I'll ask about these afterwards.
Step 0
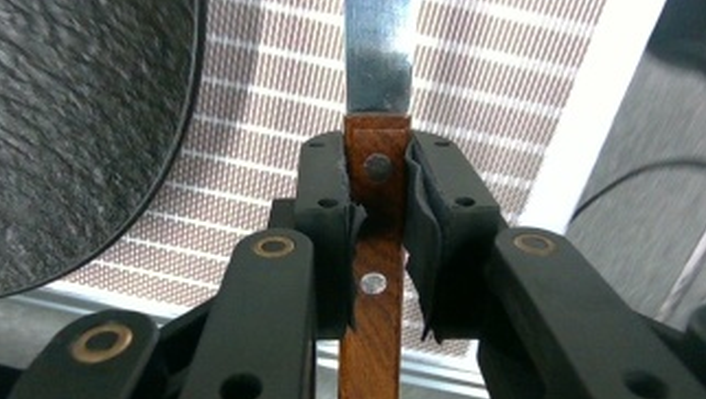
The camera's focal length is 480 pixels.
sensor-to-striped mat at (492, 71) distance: 0.147 m.
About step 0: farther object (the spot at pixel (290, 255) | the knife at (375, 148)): The knife at (375, 148).
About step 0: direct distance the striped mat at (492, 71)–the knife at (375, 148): 0.065 m.
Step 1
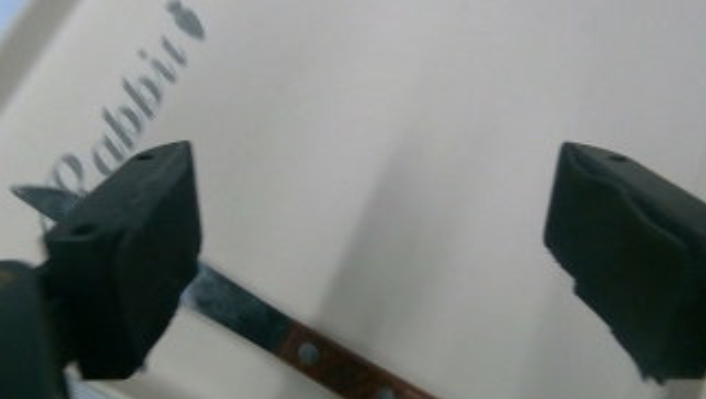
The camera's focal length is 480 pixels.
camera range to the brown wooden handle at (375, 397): 0.157 m.
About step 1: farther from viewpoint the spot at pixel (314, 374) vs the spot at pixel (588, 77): The spot at pixel (588, 77).
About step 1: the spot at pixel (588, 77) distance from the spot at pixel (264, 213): 0.137 m.
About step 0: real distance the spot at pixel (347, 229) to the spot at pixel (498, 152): 0.091 m.
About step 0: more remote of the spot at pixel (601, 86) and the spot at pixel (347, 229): The spot at pixel (601, 86).
